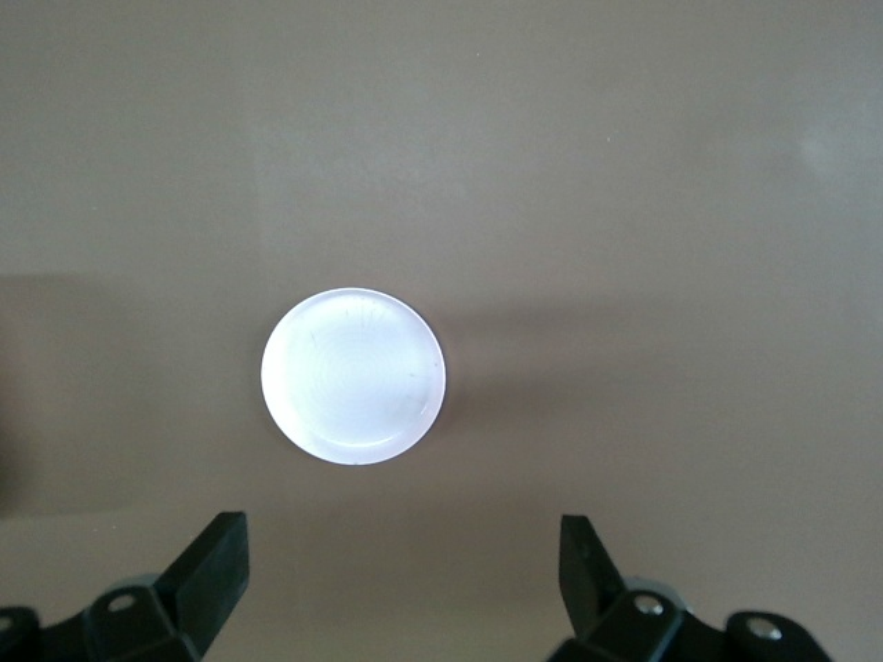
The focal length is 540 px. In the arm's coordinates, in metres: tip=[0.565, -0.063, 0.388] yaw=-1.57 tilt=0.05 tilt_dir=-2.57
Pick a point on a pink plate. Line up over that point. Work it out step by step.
Pink plate: at (355, 375)
Where the gripper would land: (420, 333)
Offset right in the image ≈ -0.068 m
Offset up in the image ≈ -0.044 m
Image right, in the arm's axes = (cos(yaw), sin(yaw)) = (cos(-1.57), sin(-1.57)) = (0.001, -1.000)
Image up, in the arm's axes = (-sin(yaw), cos(yaw)) = (1.000, 0.001)
Move = offset right * image right + offset up * image up = -0.068 * (0.001, -1.000) + (-0.044) * (1.000, 0.001) = (-0.044, 0.068) m
Goal = tip + move = (0.565, -0.063) + (-0.044, 0.068) = (0.521, 0.005) m
Distance to move = sqrt((-0.044)^2 + 0.068^2) = 0.081 m
Lined up before moving (within 0.02 m)? 0.081 >= 0.02, so no
